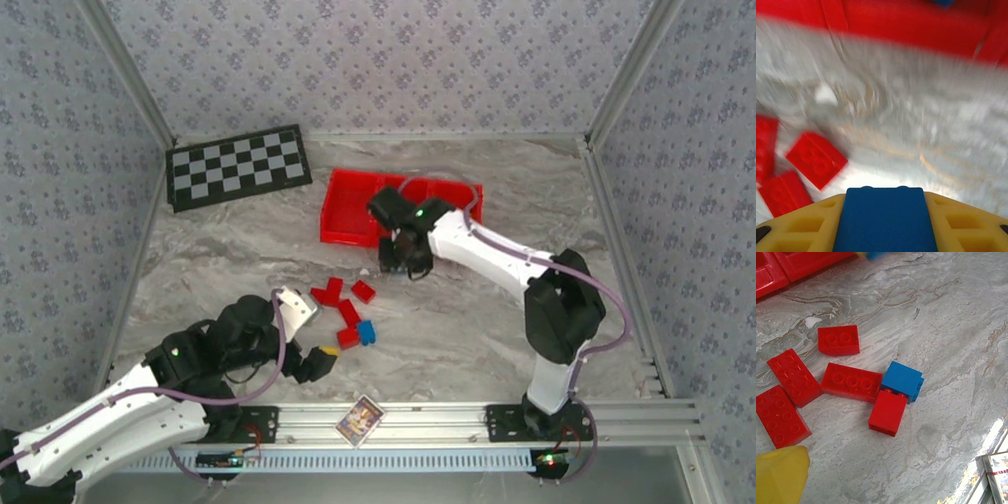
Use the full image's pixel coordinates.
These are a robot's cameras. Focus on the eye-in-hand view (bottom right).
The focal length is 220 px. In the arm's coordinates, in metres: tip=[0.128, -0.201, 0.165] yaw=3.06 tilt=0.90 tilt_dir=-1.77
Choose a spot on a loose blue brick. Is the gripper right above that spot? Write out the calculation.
Loose blue brick: at (901, 378)
Where the gripper would land: (896, 470)
Offset right in the picture ≈ 0.001 m
Offset up in the picture ≈ 0.093 m
Picture right, in the arm's axes = (cos(yaw), sin(yaw)) = (cos(3.06), sin(3.06)) = (-0.997, 0.082)
Picture up, in the arm's axes = (-sin(yaw), cos(yaw)) = (-0.082, -0.997)
Move = offset right × picture right + offset up × picture up = 0.001 × (-0.997, 0.082) + 0.093 × (-0.082, -0.997) = (-0.009, -0.093) m
New position = tip + move = (0.128, -0.201) + (-0.009, -0.093) = (0.119, -0.294) m
Length of the move = √((-0.009)² + (-0.093)²) = 0.093 m
Lined up (within 0.02 m)? 0.093 ≥ 0.02, so no
